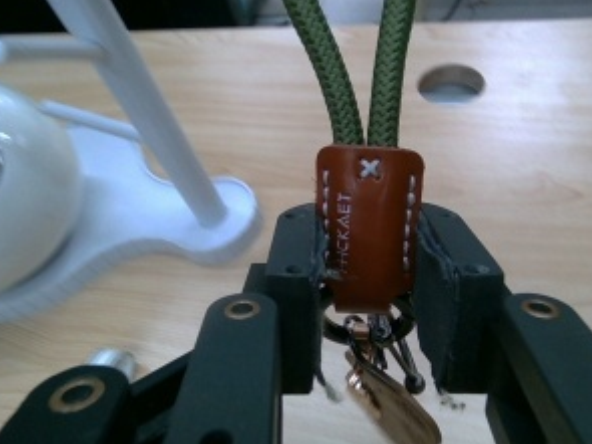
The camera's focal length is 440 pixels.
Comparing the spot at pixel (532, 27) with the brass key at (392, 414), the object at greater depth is the spot at pixel (532, 27).
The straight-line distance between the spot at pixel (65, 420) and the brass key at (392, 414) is 6.5 cm.
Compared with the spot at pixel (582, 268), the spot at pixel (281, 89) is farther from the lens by 14.6 cm.
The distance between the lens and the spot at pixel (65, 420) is 5.5 cm.
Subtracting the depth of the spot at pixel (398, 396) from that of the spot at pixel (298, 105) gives 25.2 cm.
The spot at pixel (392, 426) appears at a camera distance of 9.5 cm.
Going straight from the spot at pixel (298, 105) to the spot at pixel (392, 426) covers 28.6 cm.
